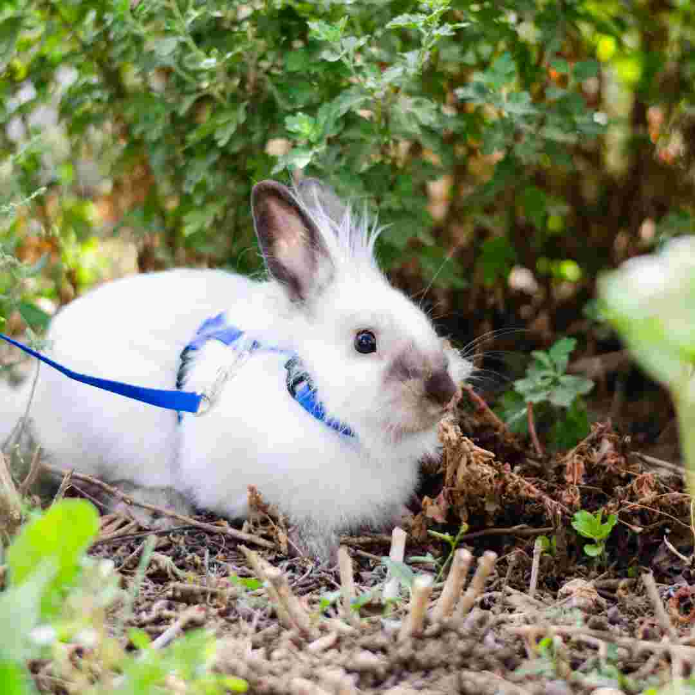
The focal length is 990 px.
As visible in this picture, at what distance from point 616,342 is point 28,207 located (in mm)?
2669

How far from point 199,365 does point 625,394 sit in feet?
6.93

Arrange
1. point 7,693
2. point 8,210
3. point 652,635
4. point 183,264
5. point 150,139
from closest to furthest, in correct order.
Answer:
1. point 7,693
2. point 652,635
3. point 8,210
4. point 150,139
5. point 183,264

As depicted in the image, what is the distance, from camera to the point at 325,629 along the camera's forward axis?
7.53 feet

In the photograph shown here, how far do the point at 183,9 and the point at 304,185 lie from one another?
2.65 feet

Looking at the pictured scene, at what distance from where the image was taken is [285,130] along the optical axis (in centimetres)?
352

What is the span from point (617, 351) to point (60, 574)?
335cm

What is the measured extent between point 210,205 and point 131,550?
1.35 m

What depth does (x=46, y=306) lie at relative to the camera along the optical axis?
4.57 metres

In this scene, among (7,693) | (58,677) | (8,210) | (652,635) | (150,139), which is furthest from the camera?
(150,139)

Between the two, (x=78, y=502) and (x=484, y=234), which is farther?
(x=484, y=234)

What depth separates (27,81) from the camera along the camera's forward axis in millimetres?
3914

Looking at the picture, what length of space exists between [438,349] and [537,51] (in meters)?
1.88

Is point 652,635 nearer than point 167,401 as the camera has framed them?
Yes

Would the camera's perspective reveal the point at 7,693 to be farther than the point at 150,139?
No

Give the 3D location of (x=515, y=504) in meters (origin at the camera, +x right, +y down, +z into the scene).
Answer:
(0.52, 0.49, 3.06)

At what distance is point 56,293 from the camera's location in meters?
4.38

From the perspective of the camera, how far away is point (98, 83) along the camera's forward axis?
390cm

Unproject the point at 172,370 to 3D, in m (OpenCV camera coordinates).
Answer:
(-0.60, 0.08, 3.35)

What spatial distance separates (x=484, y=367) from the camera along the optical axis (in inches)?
175

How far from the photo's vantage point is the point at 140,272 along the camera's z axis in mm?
4340

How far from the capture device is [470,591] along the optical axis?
217 centimetres

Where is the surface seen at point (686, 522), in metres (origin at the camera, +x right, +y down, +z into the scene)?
(1.03, 0.53, 3.01)
